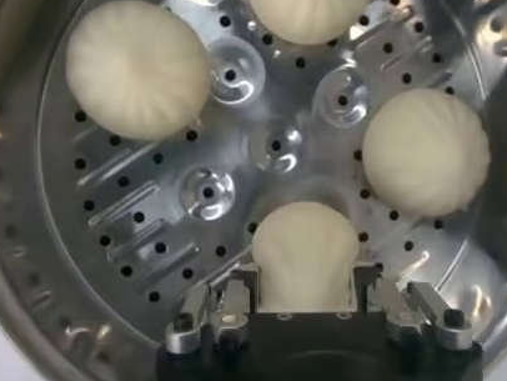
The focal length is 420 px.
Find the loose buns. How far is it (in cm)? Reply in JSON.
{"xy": [137, 69], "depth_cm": 20.6}
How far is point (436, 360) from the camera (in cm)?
14.0
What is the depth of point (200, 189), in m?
0.253
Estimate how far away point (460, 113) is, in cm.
22.3
